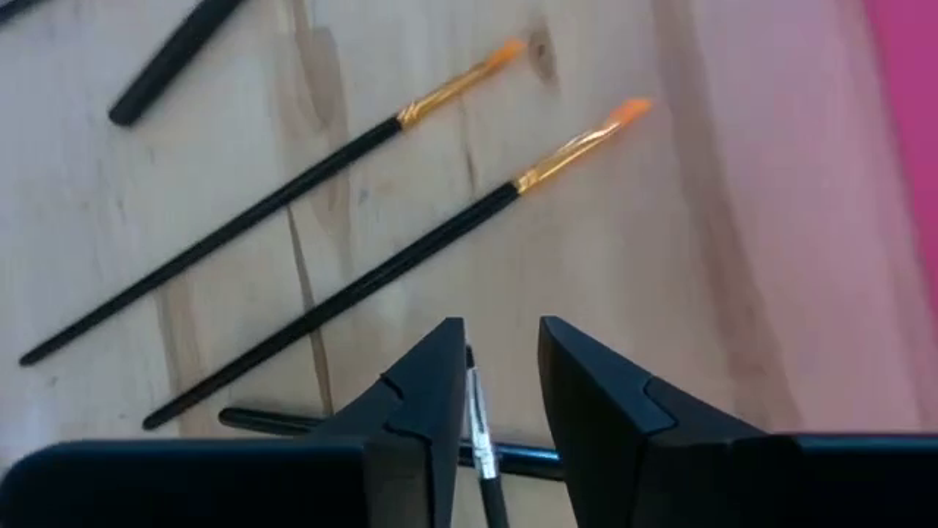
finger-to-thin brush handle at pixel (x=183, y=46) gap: 5.1 in
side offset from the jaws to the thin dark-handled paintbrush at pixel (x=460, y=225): 0.5 in left
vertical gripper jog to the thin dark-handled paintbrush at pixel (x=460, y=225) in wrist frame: 0.6 in up
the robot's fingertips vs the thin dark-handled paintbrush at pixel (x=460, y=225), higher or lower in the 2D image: lower
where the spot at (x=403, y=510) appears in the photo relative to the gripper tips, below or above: below
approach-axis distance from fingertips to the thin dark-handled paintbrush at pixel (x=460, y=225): 1.6 in
